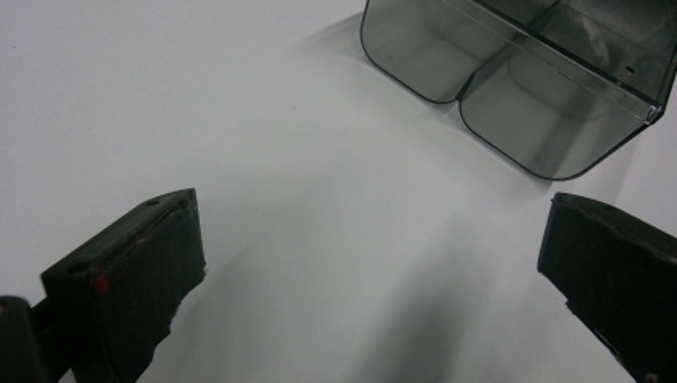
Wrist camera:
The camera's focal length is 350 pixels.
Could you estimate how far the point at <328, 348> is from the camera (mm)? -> 101mm
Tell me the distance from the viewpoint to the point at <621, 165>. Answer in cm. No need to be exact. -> 18cm
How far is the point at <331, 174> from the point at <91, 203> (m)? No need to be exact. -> 0.08m
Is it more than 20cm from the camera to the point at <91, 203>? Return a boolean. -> false
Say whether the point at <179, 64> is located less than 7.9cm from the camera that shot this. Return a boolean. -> false
